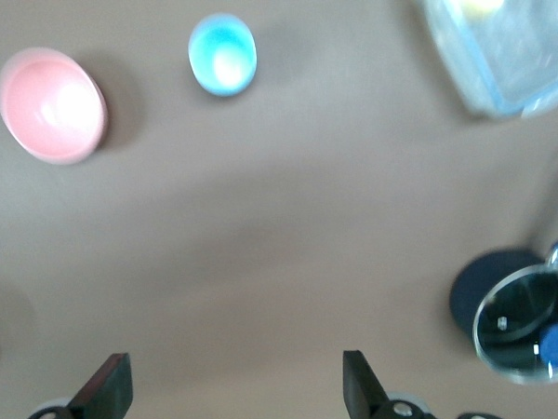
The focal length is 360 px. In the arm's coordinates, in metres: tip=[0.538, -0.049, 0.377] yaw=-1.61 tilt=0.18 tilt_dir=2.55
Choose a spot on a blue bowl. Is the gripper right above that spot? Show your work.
Blue bowl: pixel (221, 50)
Going straight down, the gripper lands at: (276, 198)
Error right in the picture: about -0.070 m
Error up in the picture: about 0.198 m
Picture right, in the arm's axes = (cos(yaw), sin(yaw)) = (cos(-1.61), sin(-1.61)) = (-0.039, -0.999)
Picture up, in the arm's axes = (-sin(yaw), cos(yaw)) = (0.999, -0.039)
Move = error right * picture right + error up * picture up = -0.070 * (-0.039, -0.999) + 0.198 * (0.999, -0.039) = (0.201, 0.062) m
Target = tip + move = (0.538, -0.049) + (0.201, 0.062) = (0.739, 0.013) m
Length of the move = sqrt(0.201^2 + 0.062^2) = 0.210 m
Lined up (within 0.02 m)? 0.210 >= 0.02, so no
